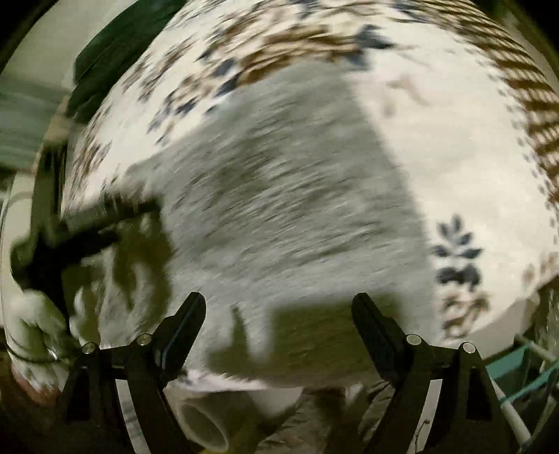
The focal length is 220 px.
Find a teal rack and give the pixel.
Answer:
[513, 363]

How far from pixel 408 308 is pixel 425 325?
15 millimetres

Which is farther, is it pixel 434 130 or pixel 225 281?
pixel 225 281

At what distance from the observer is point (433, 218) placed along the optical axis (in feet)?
0.292

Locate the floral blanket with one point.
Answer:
(454, 146)

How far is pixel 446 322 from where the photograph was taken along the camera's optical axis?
0.271 ft

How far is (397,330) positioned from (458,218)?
0.066 metres

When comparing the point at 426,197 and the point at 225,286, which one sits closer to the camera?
the point at 426,197

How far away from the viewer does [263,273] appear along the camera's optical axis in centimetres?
12.9

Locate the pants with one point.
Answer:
[279,195]

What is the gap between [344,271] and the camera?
0.363ft

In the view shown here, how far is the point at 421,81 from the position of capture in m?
0.089

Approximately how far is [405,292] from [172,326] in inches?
4.39

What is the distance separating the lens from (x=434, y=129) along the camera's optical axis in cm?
8.7

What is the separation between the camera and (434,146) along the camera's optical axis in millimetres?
87

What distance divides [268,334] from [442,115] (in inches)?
6.88

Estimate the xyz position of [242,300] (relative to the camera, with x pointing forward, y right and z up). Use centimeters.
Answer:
(13.6, -2.3, -4.2)

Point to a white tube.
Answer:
(209, 422)

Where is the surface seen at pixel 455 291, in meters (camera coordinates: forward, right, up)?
(0.082, 0.092, -0.028)

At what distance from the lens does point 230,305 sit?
5.52 inches
